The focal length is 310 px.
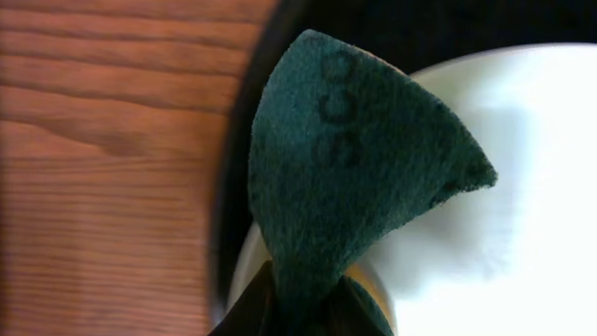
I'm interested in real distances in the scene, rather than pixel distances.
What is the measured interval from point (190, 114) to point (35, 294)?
10.8 cm

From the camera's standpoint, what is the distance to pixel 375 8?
11.1cm

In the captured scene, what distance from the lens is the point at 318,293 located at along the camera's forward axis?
0.074 meters

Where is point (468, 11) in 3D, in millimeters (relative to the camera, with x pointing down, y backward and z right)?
(-54, -107, 59)

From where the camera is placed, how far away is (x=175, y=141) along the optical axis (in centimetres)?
12.6

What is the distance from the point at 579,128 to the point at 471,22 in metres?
0.051

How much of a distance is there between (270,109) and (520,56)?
86 mm

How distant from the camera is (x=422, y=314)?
11.9 cm

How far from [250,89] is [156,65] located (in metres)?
0.041

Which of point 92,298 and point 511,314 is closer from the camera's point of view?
point 511,314

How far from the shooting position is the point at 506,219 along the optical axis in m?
0.112

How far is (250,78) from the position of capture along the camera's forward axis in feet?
0.393

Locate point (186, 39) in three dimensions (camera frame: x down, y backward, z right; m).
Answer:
(-0.051, -0.123, -0.044)

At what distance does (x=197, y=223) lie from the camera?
0.415 feet

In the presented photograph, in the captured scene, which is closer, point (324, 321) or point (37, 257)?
point (324, 321)

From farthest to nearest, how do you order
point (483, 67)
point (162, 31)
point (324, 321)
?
point (162, 31), point (483, 67), point (324, 321)

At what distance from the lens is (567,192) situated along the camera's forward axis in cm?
10.6

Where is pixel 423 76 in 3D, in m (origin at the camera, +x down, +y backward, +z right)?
(-0.031, -0.106, 0.042)

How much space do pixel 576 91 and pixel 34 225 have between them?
0.217 meters

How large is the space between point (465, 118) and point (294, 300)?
0.280 feet

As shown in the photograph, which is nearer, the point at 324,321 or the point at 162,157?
the point at 324,321

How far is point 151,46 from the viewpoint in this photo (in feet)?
0.409

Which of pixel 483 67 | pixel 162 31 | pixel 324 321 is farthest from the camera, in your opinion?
pixel 162 31
